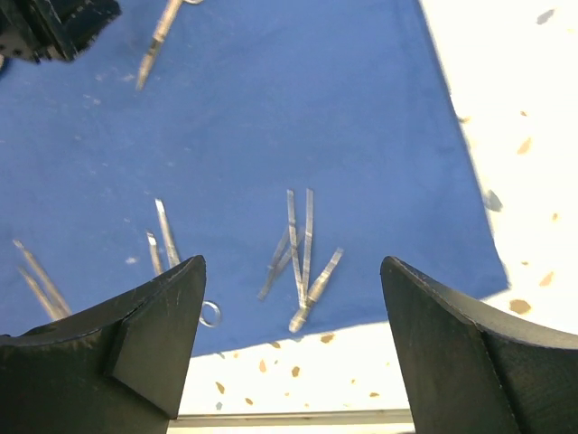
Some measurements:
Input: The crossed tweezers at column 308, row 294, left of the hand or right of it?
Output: Right.
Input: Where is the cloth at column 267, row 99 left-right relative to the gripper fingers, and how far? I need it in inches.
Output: Left 1.1 in.
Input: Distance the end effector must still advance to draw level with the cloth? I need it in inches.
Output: Around 9.5 in.
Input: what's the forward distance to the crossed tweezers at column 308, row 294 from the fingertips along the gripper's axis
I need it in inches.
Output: Around 3.8 in.
